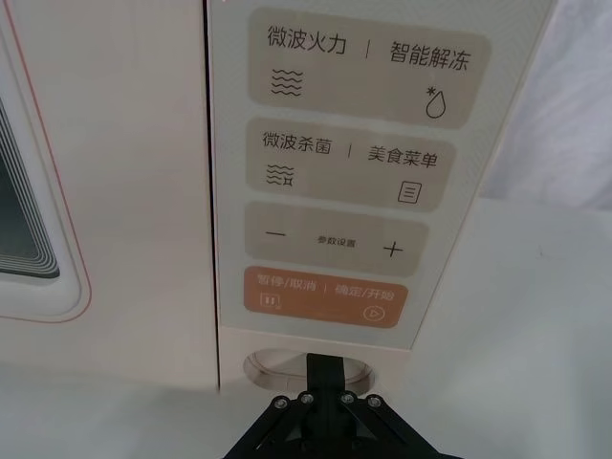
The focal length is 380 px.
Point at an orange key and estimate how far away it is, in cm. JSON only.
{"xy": [325, 298], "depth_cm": 13.7}
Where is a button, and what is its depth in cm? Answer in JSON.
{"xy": [287, 365], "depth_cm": 16.5}
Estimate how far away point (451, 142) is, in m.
0.102
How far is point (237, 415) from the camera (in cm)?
18.8
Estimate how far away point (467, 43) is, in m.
0.088
